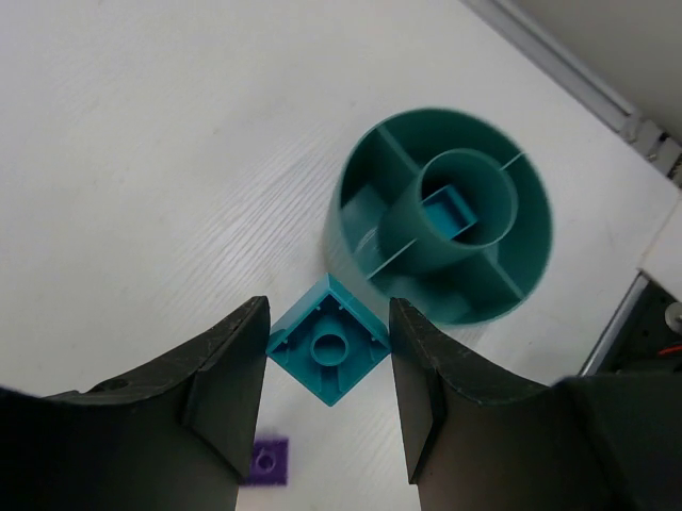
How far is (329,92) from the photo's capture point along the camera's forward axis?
1.236 feet

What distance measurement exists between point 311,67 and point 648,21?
338mm

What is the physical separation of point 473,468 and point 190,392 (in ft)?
0.161

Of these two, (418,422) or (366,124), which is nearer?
(418,422)

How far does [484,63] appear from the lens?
1.362 ft

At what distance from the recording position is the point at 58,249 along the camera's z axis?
0.307m

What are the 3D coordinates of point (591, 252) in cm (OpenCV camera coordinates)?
(23.4, -0.8, 39.0)

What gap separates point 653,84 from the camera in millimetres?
443

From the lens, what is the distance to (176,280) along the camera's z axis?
31.8 centimetres

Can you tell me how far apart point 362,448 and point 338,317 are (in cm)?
21.6

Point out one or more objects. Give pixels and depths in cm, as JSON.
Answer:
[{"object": "teal brick", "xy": [327, 352], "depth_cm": 14.0}, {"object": "bowl", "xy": [442, 213], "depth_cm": 28.5}]

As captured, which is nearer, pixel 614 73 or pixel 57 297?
pixel 57 297

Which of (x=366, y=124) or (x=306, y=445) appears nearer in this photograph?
(x=306, y=445)

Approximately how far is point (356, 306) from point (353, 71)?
31.1 centimetres

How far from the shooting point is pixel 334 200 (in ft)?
0.867

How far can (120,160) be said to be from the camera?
0.329 metres

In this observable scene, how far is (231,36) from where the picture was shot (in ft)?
1.215

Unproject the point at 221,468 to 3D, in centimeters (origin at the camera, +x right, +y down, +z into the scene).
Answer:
(-2.7, 4.6, 9.2)
